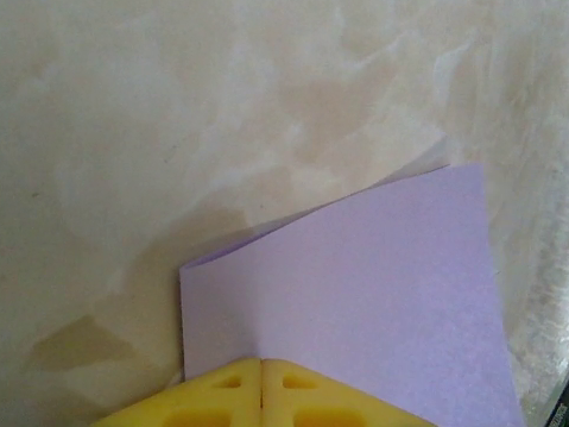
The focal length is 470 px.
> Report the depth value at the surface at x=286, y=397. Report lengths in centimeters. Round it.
7 centimeters
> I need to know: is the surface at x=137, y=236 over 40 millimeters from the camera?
Yes
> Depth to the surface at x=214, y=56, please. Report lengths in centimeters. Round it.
7 centimeters
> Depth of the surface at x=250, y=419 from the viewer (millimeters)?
68 millimeters
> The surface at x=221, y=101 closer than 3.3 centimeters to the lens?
No
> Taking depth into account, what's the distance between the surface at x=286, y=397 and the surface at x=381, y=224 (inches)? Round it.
2 inches
